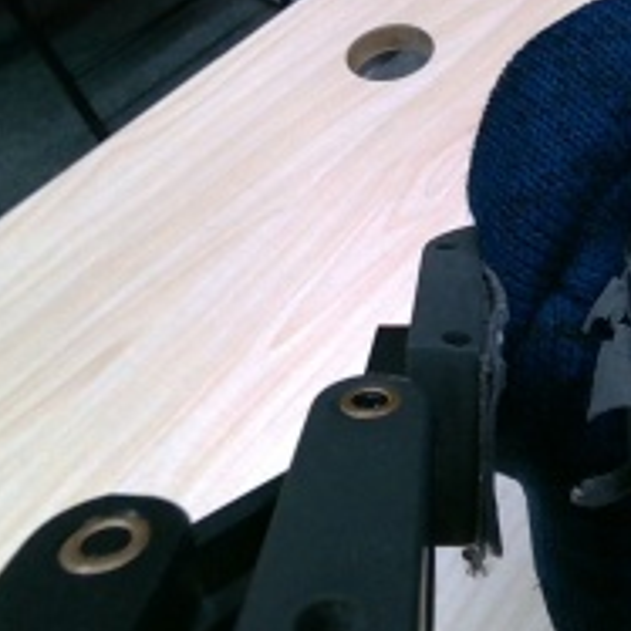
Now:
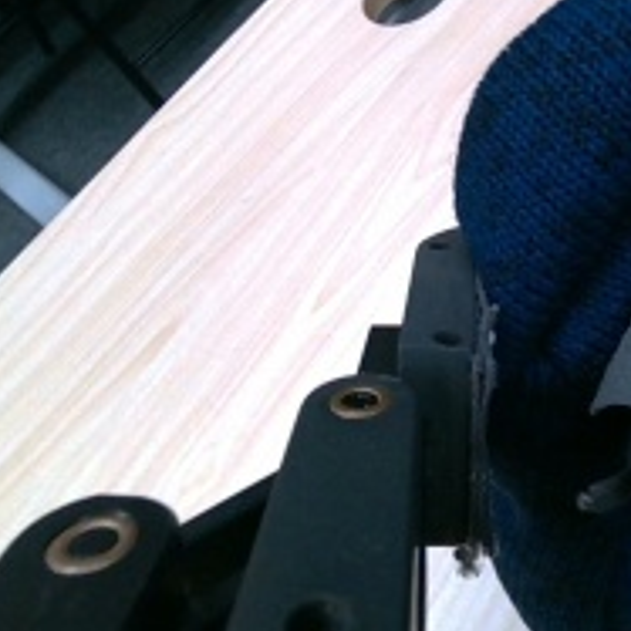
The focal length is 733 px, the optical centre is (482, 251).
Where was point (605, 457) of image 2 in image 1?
moved
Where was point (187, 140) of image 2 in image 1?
[152, 160]
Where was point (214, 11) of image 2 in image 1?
[160, 33]
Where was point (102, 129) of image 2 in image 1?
[22, 133]
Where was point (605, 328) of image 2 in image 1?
moved
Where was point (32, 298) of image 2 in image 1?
out of view
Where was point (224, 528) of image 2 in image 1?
on the gripper
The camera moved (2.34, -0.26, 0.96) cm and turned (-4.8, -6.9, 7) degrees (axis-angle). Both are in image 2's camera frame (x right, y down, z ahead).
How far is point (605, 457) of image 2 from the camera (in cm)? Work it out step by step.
In image 1: it moved, so can't triangulate
Depth by eye ≈ 9.4 cm
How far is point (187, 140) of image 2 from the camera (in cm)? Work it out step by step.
In image 1: (152, 160)
Lens distortion: small
Corrected for the turn = (152, 160) rotated by (4.8, 6.9, -7) degrees = (238, 137)
Shift in x = 238 − 187 = 51 px
Pixels from centre = 238 − 482 = -244 px
Depth = (focal length × move right − pixels from centre × move ahead) / shift = (733 × 2.34 − (-244) × 0.96) / 51 = (1715.22 − (-234.24)) / 51 = 1949.46 / 51 = 38.2 cm
